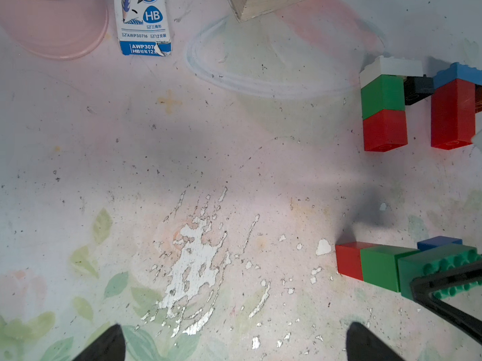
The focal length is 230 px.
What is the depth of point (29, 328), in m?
0.20
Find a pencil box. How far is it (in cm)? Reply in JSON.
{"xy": [143, 18], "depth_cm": 22.0}
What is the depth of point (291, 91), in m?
0.27
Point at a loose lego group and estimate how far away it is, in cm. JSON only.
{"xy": [384, 112], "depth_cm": 26.4}
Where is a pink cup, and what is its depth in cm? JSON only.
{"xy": [59, 24], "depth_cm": 18.1}
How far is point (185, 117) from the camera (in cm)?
23.8
